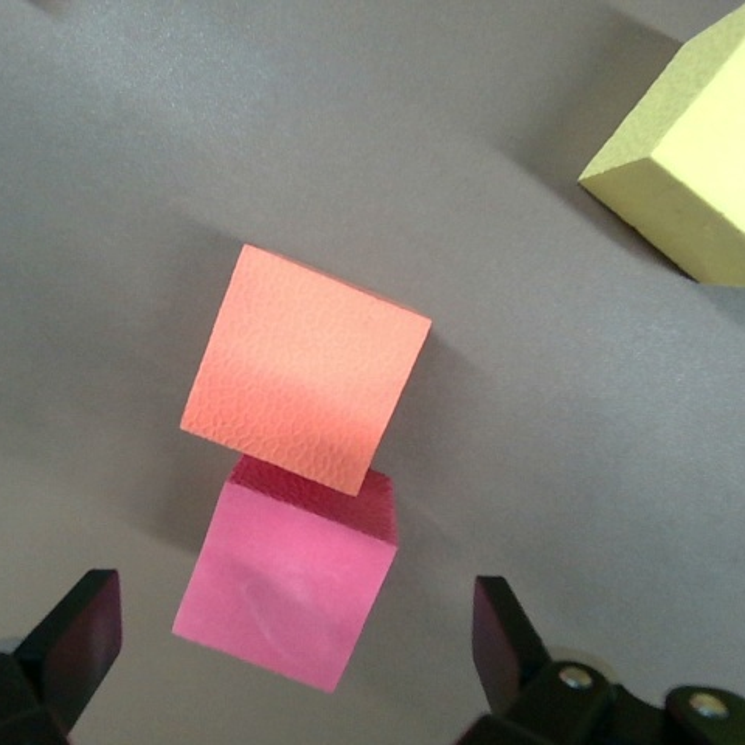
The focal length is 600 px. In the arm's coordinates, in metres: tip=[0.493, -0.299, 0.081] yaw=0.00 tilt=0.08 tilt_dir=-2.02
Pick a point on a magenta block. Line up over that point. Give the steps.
Magenta block: at (297, 551)
Spot straight below the gripper: (307, 555)
Offset right in the picture ≈ -0.004 m
Offset up in the picture ≈ 0.001 m
Picture right, in the arm's axes = (cos(yaw), sin(yaw)) = (cos(0.00), sin(0.00)) = (1.000, 0.000)
Picture up, in the arm's axes = (-sin(yaw), cos(yaw)) = (0.000, 1.000)
Move = offset right × picture right + offset up × picture up = -0.004 × (1.000, 0.000) + 0.001 × (0.000, 1.000) = (-0.004, 0.001) m
New position = tip + move = (0.493, -0.299) + (-0.004, 0.001) = (0.489, -0.298) m
Length of the move = √((-0.004)² + 0.001²) = 0.004 m
Lined up before moving (within 0.02 m)? 0.004 < 0.02, so yes
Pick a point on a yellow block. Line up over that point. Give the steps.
Yellow block: at (714, 166)
Spot straight below the gripper: (307, 555)
Offset right in the picture ≈ 0.118 m
Offset up in the picture ≈ 0.117 m
Picture right, in the arm's axes = (cos(yaw), sin(yaw)) = (cos(0.00), sin(0.00)) = (1.000, 0.000)
Picture up, in the arm's axes = (-sin(yaw), cos(yaw)) = (0.000, 1.000)
Move = offset right × picture right + offset up × picture up = 0.118 × (1.000, 0.000) + 0.117 × (0.000, 1.000) = (0.118, 0.117) m
New position = tip + move = (0.493, -0.299) + (0.118, 0.117) = (0.611, -0.182) m
Length of the move = √(0.118² + 0.117²) = 0.166 m
Lined up before moving (within 0.02 m)? 0.166 ≥ 0.02, so no
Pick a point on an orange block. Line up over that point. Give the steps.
Orange block: at (308, 360)
Spot straight below the gripper: (307, 555)
Offset right in the picture ≈ 0.002 m
Offset up in the picture ≈ 0.064 m
Picture right, in the arm's axes = (cos(yaw), sin(yaw)) = (cos(0.00), sin(0.00)) = (1.000, 0.000)
Picture up, in the arm's axes = (-sin(yaw), cos(yaw)) = (0.000, 1.000)
Move = offset right × picture right + offset up × picture up = 0.002 × (1.000, 0.000) + 0.064 × (0.000, 1.000) = (0.002, 0.064) m
New position = tip + move = (0.493, -0.299) + (0.002, 0.064) = (0.495, -0.235) m
Length of the move = √(0.002² + 0.064²) = 0.064 m
Lined up before moving (within 0.02 m)? 0.064 ≥ 0.02, so no
